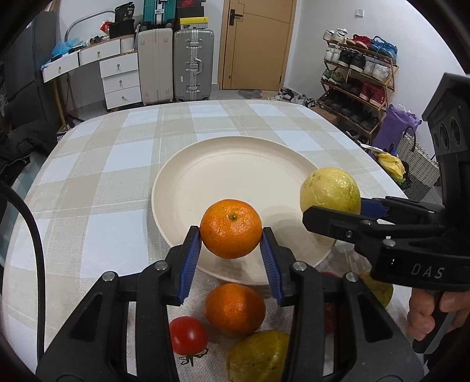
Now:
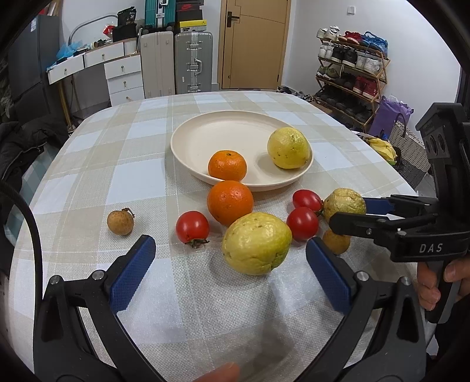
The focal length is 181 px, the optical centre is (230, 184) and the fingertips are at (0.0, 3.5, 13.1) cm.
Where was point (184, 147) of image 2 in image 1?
[172, 194]
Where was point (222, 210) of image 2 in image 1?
[223, 327]
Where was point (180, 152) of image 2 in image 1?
[166, 204]
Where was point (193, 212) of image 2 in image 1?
[185, 320]
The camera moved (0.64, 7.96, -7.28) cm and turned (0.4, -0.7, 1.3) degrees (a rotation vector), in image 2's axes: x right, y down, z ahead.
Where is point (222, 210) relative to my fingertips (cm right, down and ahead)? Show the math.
In image 1: (223, 327)
Lens distortion: too large to triangulate
Depth by eye ≈ 17.3 cm
Right of the camera = (x - centre x) * depth / focal length = (222 - 230) * 17.3 / 181 = -0.8 cm
Down from the camera = (y - centre y) * depth / focal length = (210 - 184) * 17.3 / 181 = 2.5 cm
From the fingertips = (right, down, depth) - fingertips = (-0.8, 2.5, 17.3) - (0.0, 3.5, 13.1) = (-0.8, -1.0, 4.2) cm
If I closed now, would that point be between the fingertips? no
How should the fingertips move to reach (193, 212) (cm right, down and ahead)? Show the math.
In image 1: (185, 320)
Lens distortion: too large to triangulate
Depth by eye ≈ 17.5 cm
Right of the camera ≈ -3.7 cm
Down from the camera ≈ 2.8 cm
From the fingertips = (right, down, depth) - fingertips = (-3.7, 2.8, 17.5) - (0.0, 3.5, 13.1) = (-3.7, -0.7, 4.4) cm
If I closed now, would that point be between the fingertips? no
